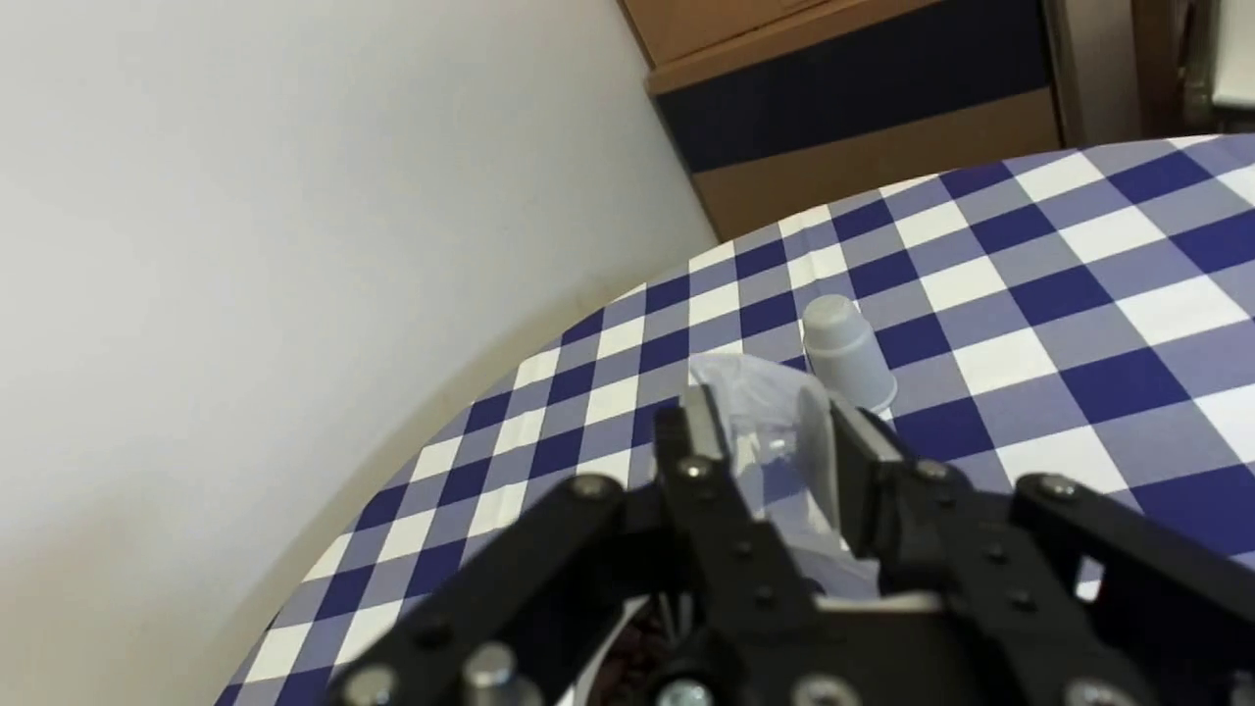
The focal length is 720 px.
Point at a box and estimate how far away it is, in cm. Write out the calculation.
Position in the image: (869, 94)
Endpoints: (677, 148), (1048, 46)
Size in pixels = √((1048 − 677)² + (148 − 46)²) = 385 px
Real size ≈ 61.0 cm
Distance from the camera = focal length × real size ÷ size in pixels = 720 × 61.0 ÷ 385 = 114.1 cm
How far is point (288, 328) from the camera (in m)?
0.623
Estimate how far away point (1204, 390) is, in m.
0.345
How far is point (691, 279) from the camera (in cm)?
66.6
